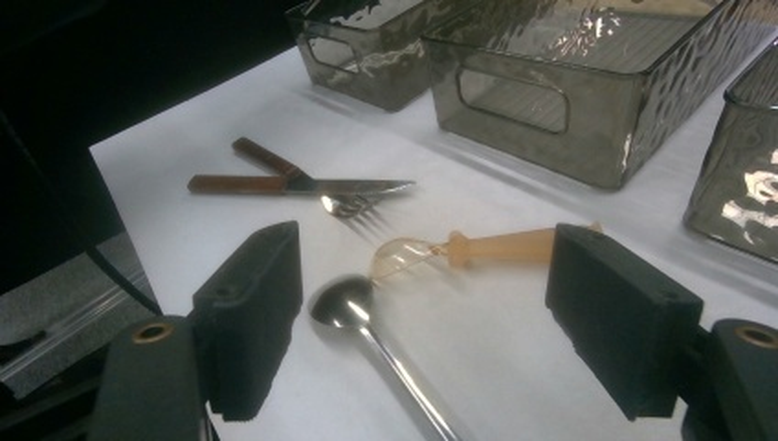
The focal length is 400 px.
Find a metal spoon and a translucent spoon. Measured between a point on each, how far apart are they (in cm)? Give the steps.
Metal spoon: pixel (342, 307), depth ~ 21.1 cm
Translucent spoon: pixel (525, 247), depth ~ 21.3 cm
Gap across the image ~ 10.3 cm
Depth gap = 21.3 - 21.1 = 0.2 cm
Distance = sqrt(gap across the image**2 + depth gap**2) = sqrt(10.3**2 + 0.2**2) = 10.3 cm
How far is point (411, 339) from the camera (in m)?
0.20
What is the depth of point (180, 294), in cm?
26.3
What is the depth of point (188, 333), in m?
0.07
